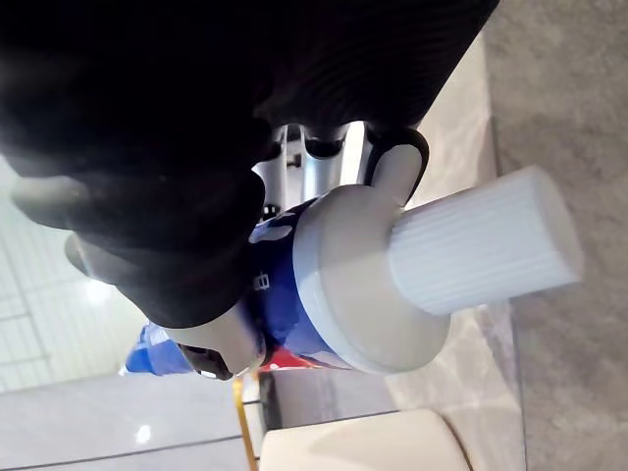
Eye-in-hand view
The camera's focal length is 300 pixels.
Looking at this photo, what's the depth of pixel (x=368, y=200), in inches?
Around 3.0in.
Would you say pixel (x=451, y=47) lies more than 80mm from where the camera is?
no
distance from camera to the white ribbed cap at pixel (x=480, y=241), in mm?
It's 62mm away.
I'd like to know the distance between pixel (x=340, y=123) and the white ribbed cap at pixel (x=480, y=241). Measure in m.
My estimate is 0.046m.
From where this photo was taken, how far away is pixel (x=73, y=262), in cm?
Close to 6.5cm.
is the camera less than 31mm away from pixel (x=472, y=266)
no
